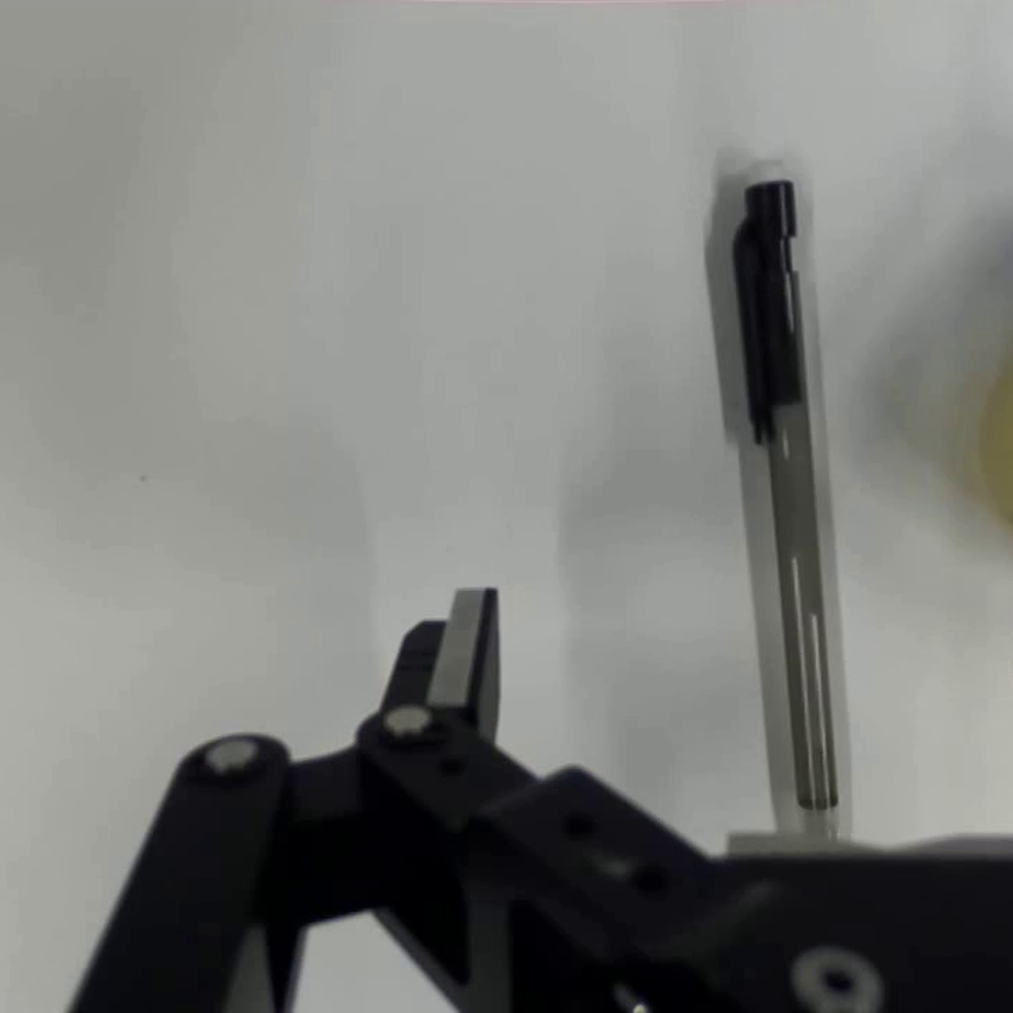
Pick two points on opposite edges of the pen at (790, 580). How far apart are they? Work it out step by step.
Actual span ≈ 12.4 cm
Opposite edges: (760, 183), (809, 811)
Span in the image = sqrt((809 - 760)^2 + (811 - 183)^2) = 630 px
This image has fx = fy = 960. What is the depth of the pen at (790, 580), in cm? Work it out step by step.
Depth = focal length * actual span / span in the image = 960 * 12.4 / 630 = 18.9 cm
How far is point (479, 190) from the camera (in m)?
0.170
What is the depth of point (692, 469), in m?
0.183
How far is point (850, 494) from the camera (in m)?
0.188
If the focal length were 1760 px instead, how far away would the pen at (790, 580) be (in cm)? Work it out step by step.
Depth = focal length * actual span / span in the image = 1760 * 12.4 / 630 = 34.6 cm
